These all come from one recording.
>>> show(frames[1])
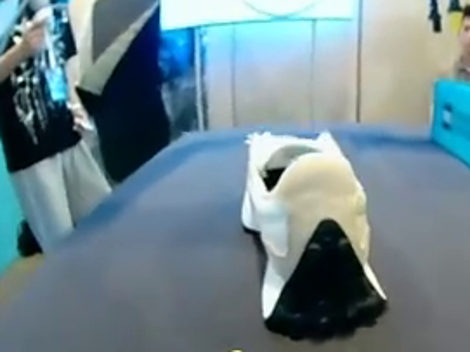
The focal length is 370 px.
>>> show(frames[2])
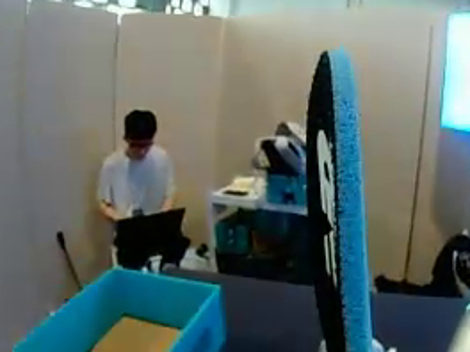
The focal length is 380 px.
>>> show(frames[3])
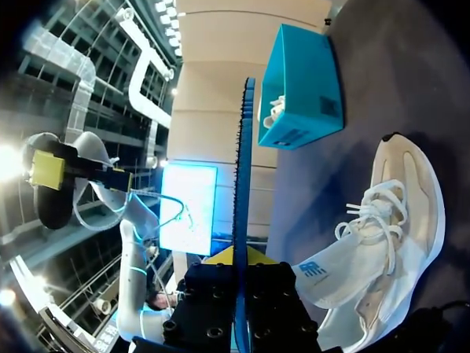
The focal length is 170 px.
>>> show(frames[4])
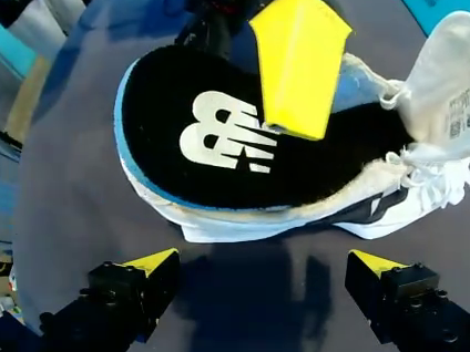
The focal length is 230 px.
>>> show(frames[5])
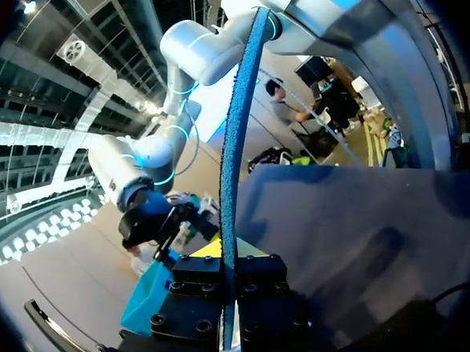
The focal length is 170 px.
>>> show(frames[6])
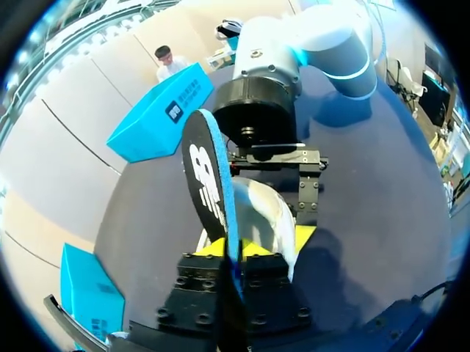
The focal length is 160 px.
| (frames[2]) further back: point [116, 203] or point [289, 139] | point [116, 203] |
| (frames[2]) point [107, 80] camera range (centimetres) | 237.8 |
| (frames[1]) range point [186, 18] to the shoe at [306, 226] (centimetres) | 193.0 |
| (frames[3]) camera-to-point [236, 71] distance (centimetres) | 192.7 |
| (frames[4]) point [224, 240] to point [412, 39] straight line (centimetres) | 39.2 |
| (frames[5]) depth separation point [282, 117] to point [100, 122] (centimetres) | 252.9 |
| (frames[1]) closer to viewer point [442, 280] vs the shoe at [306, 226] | shoe at [306, 226] |
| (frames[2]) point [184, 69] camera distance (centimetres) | 264.6 |
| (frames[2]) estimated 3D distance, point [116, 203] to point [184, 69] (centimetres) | 104.2 |
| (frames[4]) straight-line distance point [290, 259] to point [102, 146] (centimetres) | 21.9 |
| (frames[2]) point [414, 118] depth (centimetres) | 204.1 |
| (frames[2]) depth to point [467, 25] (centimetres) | 152.3 |
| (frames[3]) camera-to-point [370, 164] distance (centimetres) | 20.9 |
